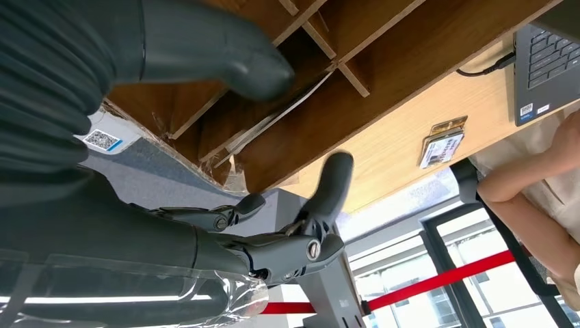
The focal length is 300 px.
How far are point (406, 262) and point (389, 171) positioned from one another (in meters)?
3.470

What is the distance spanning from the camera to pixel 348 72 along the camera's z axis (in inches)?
5.40

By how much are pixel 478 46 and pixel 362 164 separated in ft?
1.150

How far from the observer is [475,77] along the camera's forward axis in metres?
0.346

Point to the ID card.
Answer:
[440,145]

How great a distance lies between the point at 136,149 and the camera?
1414mm

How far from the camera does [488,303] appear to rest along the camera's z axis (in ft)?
9.353

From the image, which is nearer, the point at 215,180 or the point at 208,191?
the point at 215,180

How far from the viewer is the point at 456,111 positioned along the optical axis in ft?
1.307

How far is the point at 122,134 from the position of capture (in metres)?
0.267

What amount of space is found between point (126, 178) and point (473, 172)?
1574mm

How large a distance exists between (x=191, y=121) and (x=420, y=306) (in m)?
3.747

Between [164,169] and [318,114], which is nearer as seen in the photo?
[318,114]

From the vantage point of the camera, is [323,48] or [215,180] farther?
[215,180]

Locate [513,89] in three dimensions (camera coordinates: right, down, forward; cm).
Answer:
(28.2, -9.9, 36.6)

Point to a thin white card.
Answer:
(273, 119)

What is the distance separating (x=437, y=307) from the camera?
3.105m

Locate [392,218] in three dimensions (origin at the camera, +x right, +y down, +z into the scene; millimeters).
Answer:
(1117, 544, 3165)

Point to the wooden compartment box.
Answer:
(308,102)

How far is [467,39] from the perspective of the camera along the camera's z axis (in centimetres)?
12.4
